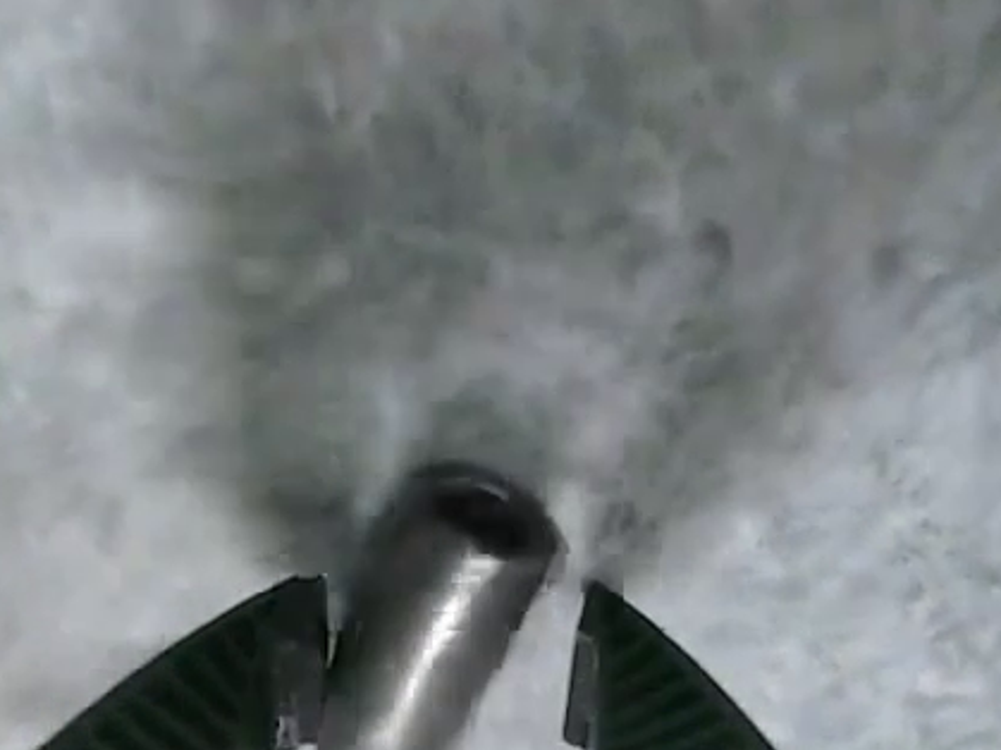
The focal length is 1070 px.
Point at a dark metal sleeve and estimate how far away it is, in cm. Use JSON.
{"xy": [428, 610], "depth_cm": 11.2}
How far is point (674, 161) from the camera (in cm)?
10.5
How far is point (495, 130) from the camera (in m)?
0.103
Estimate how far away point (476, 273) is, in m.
0.110
